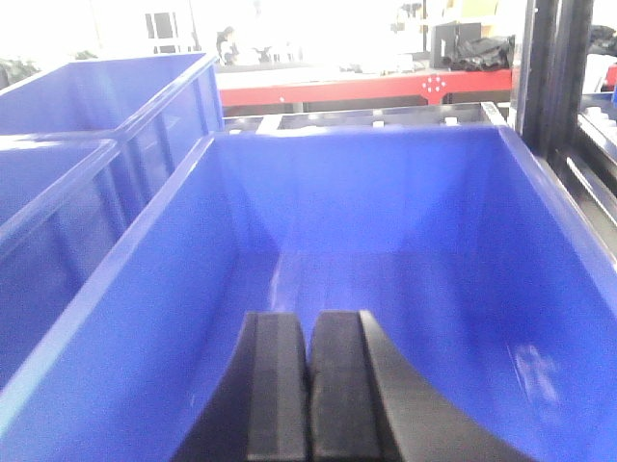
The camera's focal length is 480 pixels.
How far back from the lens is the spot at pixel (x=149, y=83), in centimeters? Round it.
Around 100 centimeters

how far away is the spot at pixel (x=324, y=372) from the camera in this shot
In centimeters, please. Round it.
Around 9 centimeters

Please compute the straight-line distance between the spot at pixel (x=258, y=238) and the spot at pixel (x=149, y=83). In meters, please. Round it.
Around 0.56 meters

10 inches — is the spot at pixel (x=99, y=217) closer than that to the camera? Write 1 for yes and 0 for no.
0

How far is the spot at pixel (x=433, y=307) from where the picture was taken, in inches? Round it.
Around 20 inches

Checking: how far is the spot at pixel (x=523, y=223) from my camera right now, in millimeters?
Around 428 millimeters

